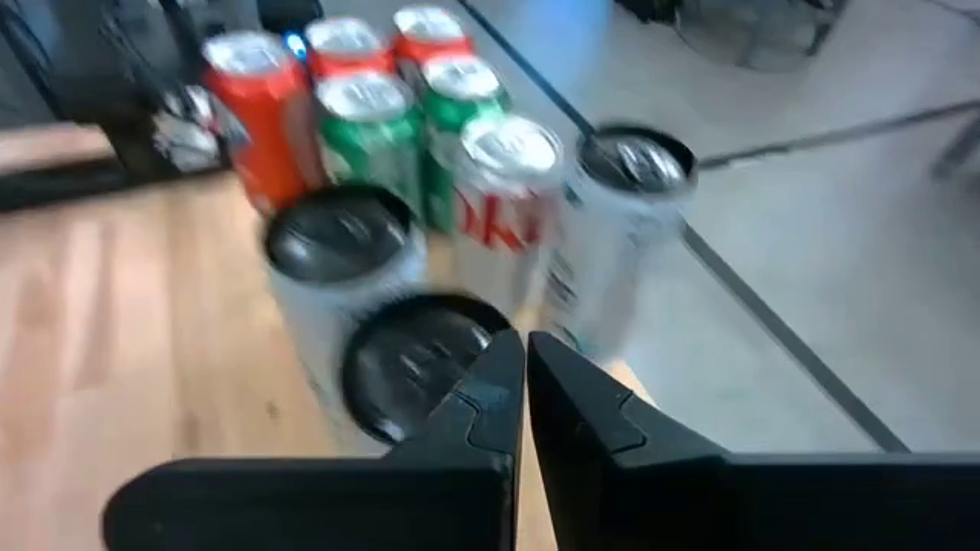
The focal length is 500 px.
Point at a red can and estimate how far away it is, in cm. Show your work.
Position in the image: (348, 48)
Edges: (309, 48), (385, 43)
Size in the image = sqrt((385 - 309)^2 + (48 - 43)^2) = 76 px
Actual size ≈ 5.2 cm
Distance = focal length * actual size / size in the image = 500 * 5.2 / 76 = 34.2 cm
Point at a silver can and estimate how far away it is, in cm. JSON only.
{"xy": [631, 181], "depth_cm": 20.7}
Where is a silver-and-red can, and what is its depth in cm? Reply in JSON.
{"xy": [431, 32], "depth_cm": 37.0}
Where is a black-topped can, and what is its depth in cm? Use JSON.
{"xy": [345, 239], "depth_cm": 17.2}
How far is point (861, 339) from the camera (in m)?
1.578
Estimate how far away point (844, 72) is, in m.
2.854
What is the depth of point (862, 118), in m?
2.514
